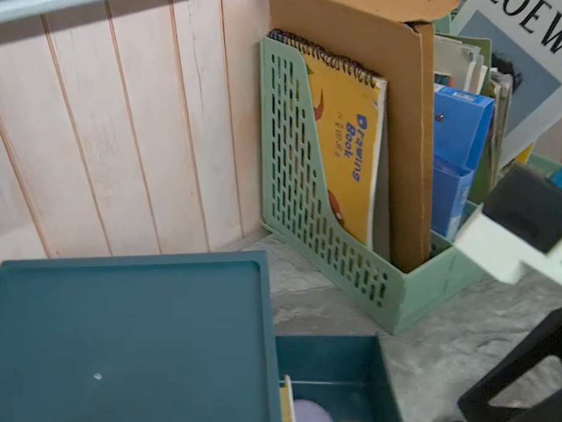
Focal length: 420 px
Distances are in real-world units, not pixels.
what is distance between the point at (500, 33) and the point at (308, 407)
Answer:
0.478 m
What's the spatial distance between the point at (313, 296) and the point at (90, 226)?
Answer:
0.299 m
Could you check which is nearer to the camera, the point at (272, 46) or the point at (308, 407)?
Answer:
the point at (308, 407)
